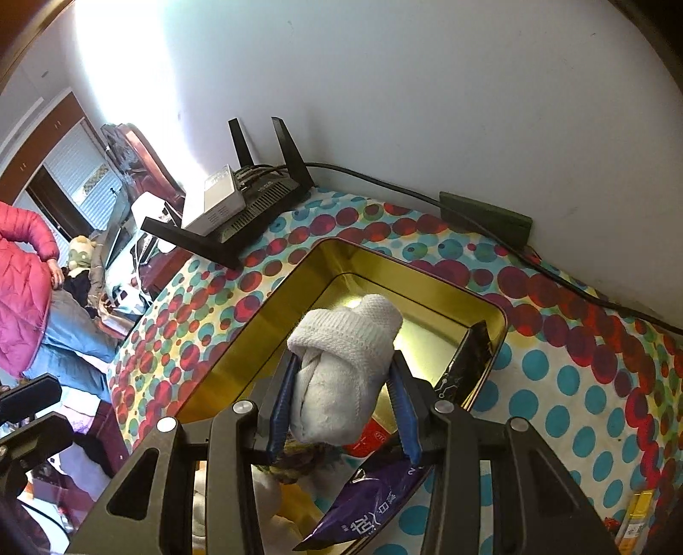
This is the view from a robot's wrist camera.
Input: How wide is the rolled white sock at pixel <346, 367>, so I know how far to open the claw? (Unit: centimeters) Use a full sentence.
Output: The rolled white sock at pixel <346, 367> is approximately 3.7 centimeters in width.
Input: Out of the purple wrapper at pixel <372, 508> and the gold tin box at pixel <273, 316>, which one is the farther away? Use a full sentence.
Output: Of the pair the purple wrapper at pixel <372, 508> and the gold tin box at pixel <273, 316>, the one farther out is the gold tin box.
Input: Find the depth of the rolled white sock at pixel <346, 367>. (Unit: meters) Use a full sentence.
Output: The rolled white sock at pixel <346, 367> sits 0.096 meters from the camera.
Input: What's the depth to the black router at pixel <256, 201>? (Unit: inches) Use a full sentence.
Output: Relative to the camera, the black router at pixel <256, 201> sits at a depth of 12.4 inches.
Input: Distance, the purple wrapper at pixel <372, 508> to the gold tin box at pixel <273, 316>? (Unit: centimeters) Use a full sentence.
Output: As the crow flies, the purple wrapper at pixel <372, 508> to the gold tin box at pixel <273, 316> is 15.2 centimeters.
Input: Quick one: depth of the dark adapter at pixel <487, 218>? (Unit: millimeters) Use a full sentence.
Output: The dark adapter at pixel <487, 218> sits 217 millimeters from the camera.
